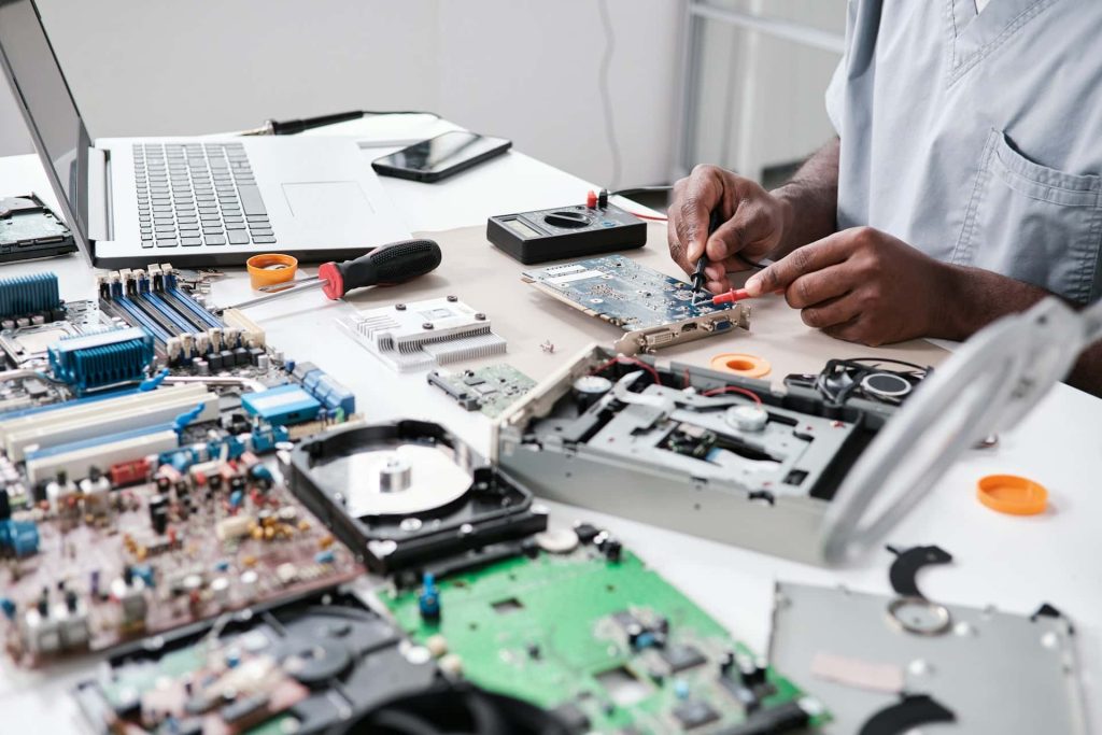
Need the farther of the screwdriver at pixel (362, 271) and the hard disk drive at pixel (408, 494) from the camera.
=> The screwdriver.
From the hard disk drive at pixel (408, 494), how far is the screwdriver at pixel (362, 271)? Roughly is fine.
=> 27 cm.
